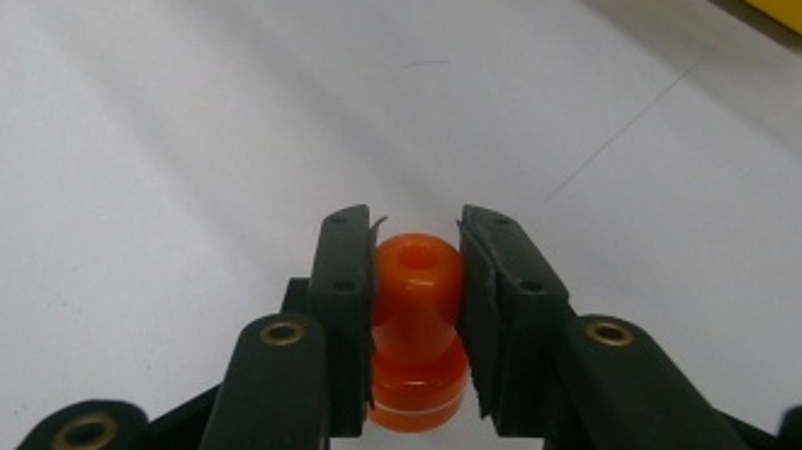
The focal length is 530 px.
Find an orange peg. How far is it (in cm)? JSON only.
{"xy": [419, 353], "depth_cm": 9.7}
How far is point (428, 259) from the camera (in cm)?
9.8
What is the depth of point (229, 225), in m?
0.158
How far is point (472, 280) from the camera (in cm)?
9.2
